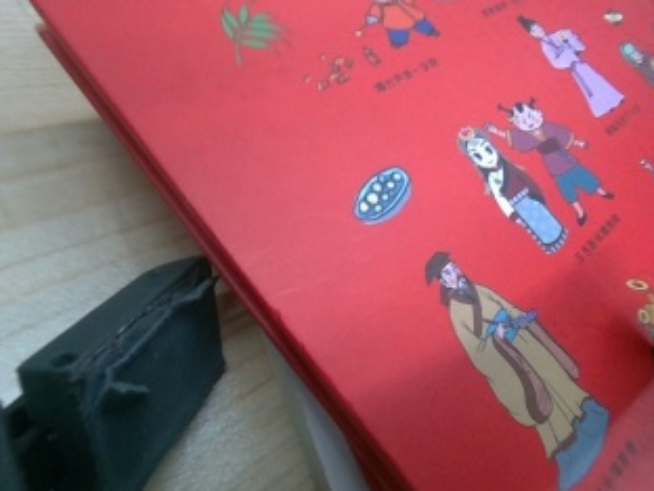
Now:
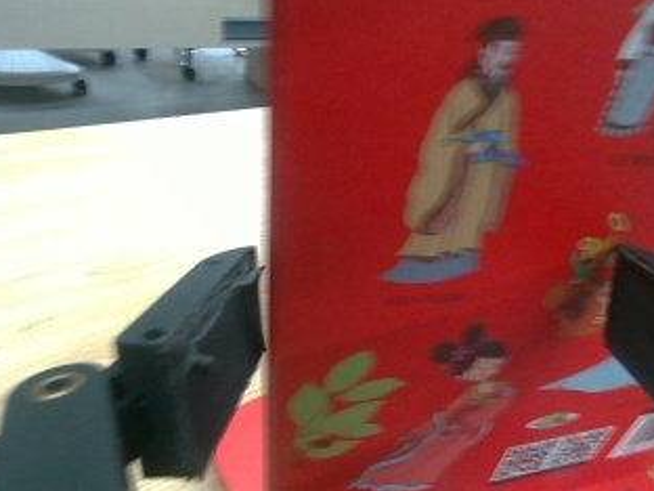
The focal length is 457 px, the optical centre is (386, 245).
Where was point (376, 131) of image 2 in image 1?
moved
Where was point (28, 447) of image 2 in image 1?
on the gripper
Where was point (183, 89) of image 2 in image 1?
out of view
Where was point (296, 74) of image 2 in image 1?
moved
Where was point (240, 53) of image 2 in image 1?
out of view
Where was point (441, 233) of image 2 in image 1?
moved
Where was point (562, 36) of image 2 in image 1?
moved
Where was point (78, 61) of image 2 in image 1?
out of view
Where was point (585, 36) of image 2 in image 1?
moved
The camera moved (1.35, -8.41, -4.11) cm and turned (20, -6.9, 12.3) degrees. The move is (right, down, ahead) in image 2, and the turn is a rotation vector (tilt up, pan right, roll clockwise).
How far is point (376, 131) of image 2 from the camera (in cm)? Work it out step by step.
Match in image 1: it moved, so can't triangulate
Estimated depth ≈ 6.8 cm
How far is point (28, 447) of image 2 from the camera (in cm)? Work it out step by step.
Match in image 1: it moves with the camera, so can't triangulate
Estimated depth ≈ 5.0 cm
